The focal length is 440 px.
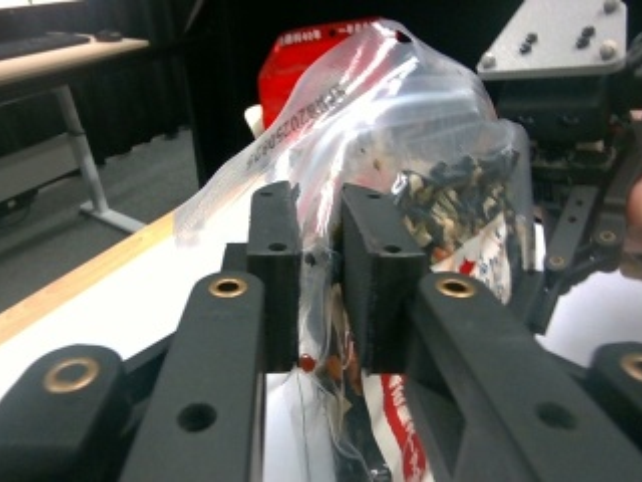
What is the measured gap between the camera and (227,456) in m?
0.045

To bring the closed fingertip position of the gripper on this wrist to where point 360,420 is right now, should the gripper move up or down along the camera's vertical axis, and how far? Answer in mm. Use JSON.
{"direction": "down", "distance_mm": 47}

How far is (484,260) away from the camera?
5.68 inches

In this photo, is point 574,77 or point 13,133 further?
point 13,133

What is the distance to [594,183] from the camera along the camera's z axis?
200 mm

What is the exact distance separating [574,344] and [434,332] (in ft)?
1.278

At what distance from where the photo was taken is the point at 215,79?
4.930 feet

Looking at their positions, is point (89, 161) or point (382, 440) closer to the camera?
point (382, 440)

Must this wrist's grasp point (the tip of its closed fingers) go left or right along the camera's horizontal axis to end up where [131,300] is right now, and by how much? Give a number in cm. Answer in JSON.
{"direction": "left", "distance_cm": 19.6}

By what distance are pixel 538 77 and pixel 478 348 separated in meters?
0.176

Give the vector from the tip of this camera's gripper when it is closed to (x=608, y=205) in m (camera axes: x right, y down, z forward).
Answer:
(0.123, -0.010, 0.082)

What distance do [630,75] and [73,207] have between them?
7.284ft

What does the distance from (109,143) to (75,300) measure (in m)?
2.236

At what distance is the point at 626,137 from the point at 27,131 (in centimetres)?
225.1

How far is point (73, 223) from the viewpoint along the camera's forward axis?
185.6cm

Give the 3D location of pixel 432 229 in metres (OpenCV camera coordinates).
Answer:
(0.033, -0.003, 0.134)

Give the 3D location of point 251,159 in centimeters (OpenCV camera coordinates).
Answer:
(-2.4, -2.8, 14.8)

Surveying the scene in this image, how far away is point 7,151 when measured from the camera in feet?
5.888

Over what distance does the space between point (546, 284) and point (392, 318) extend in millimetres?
124

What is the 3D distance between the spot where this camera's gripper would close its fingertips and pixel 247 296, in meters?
0.038

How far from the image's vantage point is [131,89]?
7.857ft

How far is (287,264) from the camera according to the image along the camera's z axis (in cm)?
8.4

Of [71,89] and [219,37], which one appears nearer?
[219,37]

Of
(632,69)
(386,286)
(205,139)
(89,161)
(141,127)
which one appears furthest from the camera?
(141,127)

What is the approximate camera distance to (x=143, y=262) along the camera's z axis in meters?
0.500

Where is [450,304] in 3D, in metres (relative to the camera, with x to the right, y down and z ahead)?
(0.021, 0.010, 0.072)

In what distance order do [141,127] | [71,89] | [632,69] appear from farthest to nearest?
[141,127] > [71,89] > [632,69]
